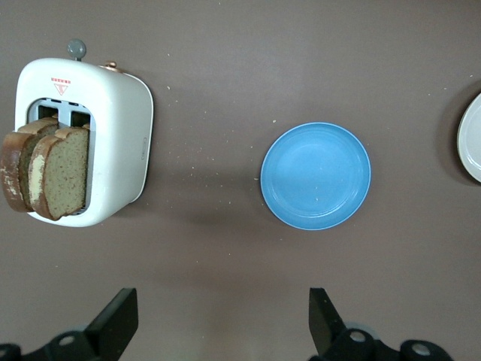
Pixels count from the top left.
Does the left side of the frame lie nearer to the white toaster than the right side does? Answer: yes
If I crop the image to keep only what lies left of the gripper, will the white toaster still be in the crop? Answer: yes
